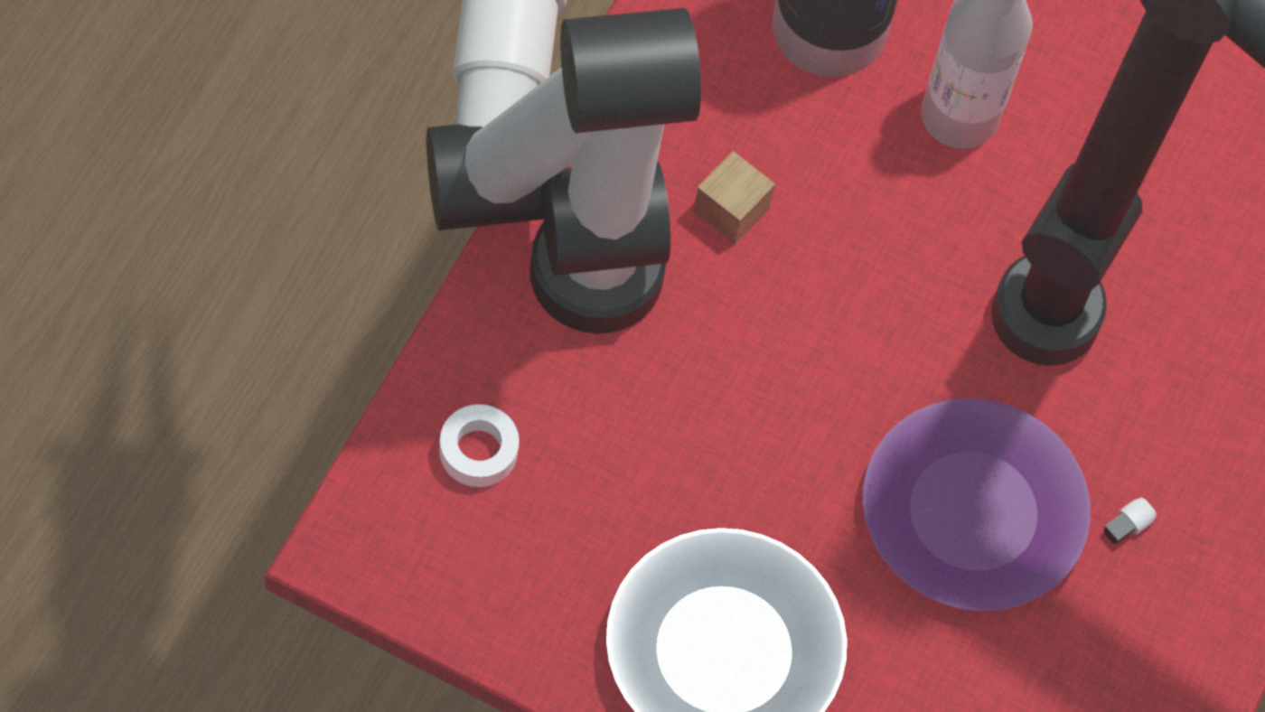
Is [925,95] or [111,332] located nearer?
[925,95]

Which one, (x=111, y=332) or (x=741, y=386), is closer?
(x=741, y=386)

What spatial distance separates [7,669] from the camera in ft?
10.919

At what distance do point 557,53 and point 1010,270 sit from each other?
38.64 inches

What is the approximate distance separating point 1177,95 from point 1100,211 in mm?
168

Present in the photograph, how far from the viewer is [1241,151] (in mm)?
2836

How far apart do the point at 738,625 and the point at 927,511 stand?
0.535 feet

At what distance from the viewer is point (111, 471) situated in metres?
3.414

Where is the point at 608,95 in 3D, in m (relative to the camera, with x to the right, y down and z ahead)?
(-0.015, -0.167, 2.431)

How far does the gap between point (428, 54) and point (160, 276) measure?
1.129 ft

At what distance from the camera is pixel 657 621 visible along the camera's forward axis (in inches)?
103.77

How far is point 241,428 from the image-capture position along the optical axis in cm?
344.1

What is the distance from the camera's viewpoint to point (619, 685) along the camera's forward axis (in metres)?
2.596

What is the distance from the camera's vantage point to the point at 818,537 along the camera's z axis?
2678 mm

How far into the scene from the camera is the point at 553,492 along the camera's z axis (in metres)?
2.677

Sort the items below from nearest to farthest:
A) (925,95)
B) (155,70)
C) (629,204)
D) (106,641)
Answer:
(629,204), (925,95), (106,641), (155,70)

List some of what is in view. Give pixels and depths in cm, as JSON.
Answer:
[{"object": "block", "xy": [734, 198], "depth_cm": 274.1}, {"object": "plug", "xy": [1129, 520], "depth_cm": 268.7}]

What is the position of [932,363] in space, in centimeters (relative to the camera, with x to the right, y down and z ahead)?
(21.7, 0.6, 274.2)
